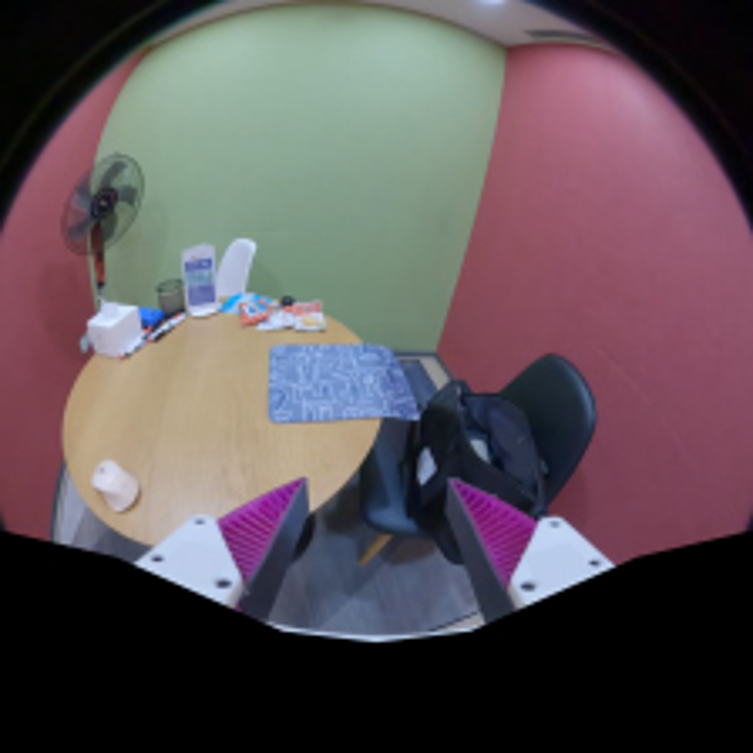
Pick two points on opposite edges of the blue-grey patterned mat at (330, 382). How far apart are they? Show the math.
True size ≈ 29.7 cm
Edge pixels: (269, 385), (407, 380)
Apparent size = sqrt((407 - 269)^2 + (385 - 380)^2) = 138 px
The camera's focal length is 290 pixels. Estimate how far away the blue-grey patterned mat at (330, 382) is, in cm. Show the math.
Distance = focal length * true size / apparent size = 290 * 29.7 / 138 = 62.4 cm
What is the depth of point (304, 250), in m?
1.456
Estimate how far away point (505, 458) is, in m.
0.662
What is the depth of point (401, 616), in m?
0.793
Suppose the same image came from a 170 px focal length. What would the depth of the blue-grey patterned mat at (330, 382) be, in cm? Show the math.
Distance = focal length * true size / apparent size = 170 * 29.7 / 138 = 36.6 cm
